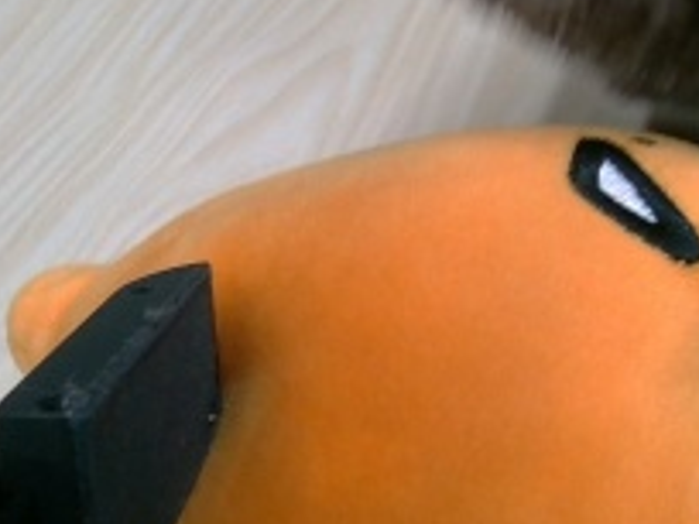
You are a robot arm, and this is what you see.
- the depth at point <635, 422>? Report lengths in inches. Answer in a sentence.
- Point <635, 422> has a depth from the camera of 4.0 in.
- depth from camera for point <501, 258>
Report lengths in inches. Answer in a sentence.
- Measured from the camera, point <501, 258> is 4.0 in away.
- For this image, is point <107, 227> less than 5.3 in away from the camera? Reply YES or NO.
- NO.
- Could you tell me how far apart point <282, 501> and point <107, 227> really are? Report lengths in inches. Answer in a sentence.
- Measured point to point, point <282, 501> and point <107, 227> are 5.7 in apart.
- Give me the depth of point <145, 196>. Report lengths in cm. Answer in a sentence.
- Measured from the camera, point <145, 196> is 22.7 cm away.
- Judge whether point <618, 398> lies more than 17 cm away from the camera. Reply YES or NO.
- NO.
